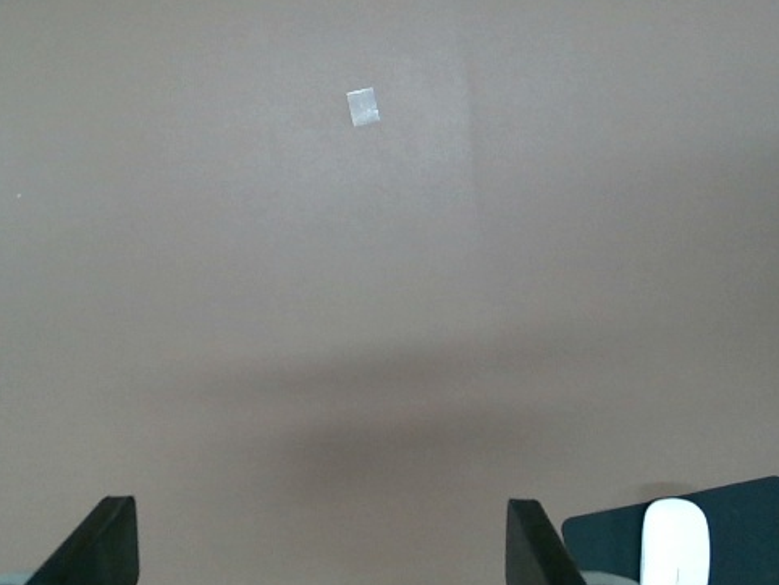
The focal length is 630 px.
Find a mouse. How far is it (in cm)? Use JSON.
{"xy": [676, 555], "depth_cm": 54.9}
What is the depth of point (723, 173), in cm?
53.7
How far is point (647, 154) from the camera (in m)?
0.54
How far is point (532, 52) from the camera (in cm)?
53.3
